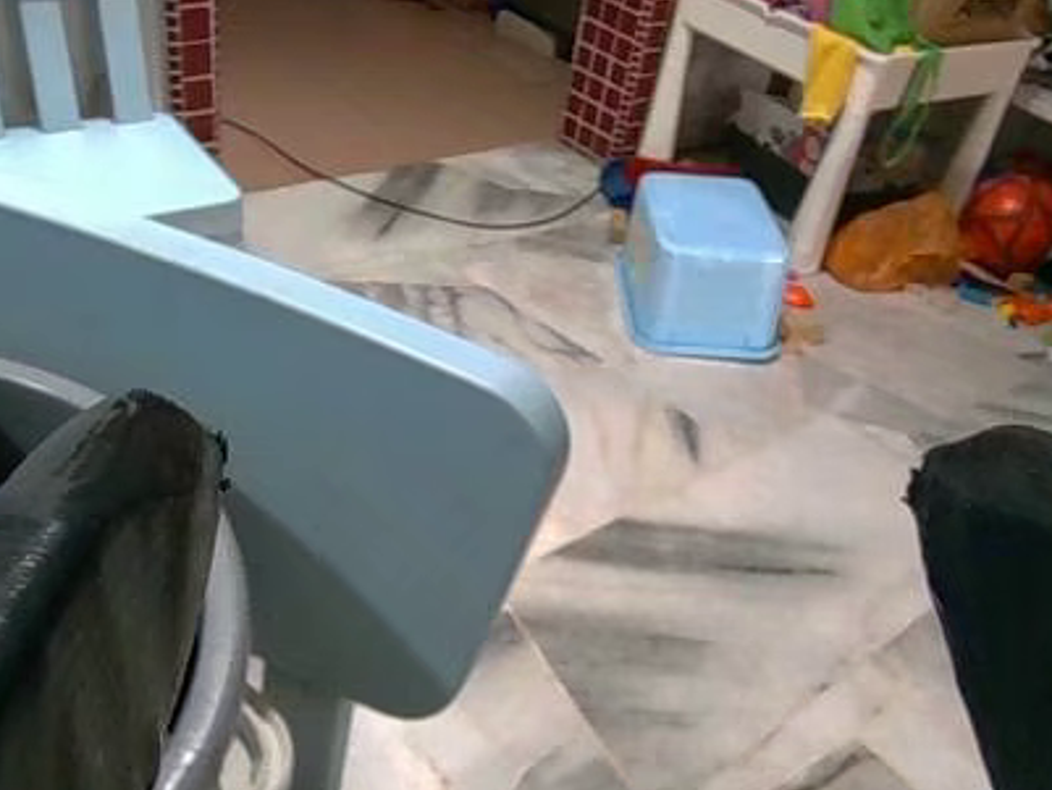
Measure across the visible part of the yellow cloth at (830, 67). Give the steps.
Physical span ≈ 13.6 cm
Endpoints: (821, 121), (837, 33)
Span in pixels = √((837 − 821)² + (121 − 33)²) = 89 px
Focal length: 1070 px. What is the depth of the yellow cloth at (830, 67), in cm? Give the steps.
Distance from the camera = focal length × physical span ÷ span in pixels = 1070 × 13.6 ÷ 89 = 163.5 cm
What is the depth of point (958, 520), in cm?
9.2
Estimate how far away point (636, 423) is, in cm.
150.1
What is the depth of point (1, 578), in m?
0.065
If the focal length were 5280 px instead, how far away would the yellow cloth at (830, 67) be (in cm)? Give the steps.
Distance from the camera = focal length × physical span ÷ span in pixels = 5280 × 13.6 ÷ 89 = 806.8 cm
